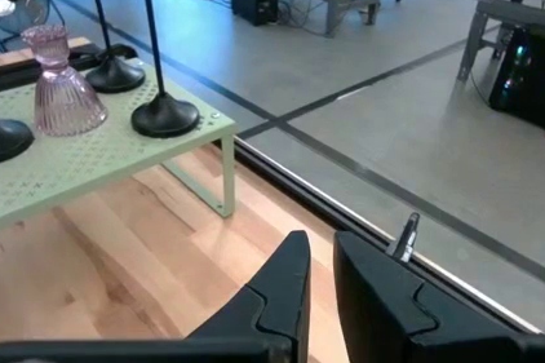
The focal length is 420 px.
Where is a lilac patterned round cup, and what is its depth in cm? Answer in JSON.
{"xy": [69, 109], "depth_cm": 39.8}
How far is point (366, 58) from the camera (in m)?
3.119
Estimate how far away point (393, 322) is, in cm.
6.4
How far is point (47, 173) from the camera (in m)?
0.354
